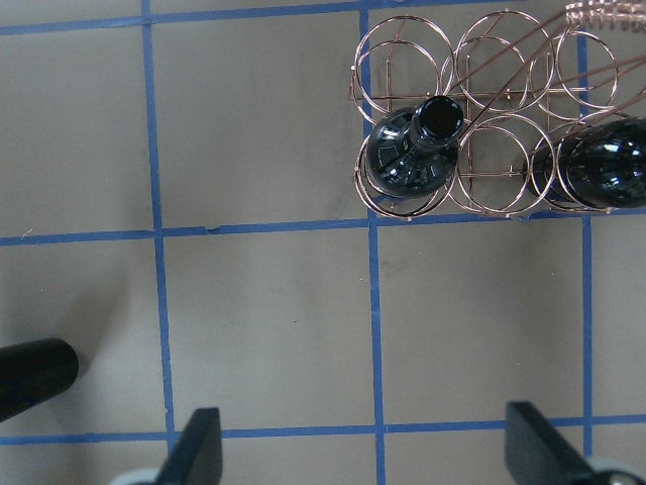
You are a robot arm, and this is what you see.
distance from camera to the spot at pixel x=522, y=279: 52.3 cm
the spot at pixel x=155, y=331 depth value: 53.9 cm
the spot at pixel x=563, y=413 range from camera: 53.1 cm
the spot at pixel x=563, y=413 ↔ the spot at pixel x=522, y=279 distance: 16.3 cm
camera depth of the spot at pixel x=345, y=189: 52.3 cm
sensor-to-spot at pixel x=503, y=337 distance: 52.8 cm
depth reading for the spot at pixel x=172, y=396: 54.3 cm
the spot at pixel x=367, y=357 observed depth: 53.4 cm
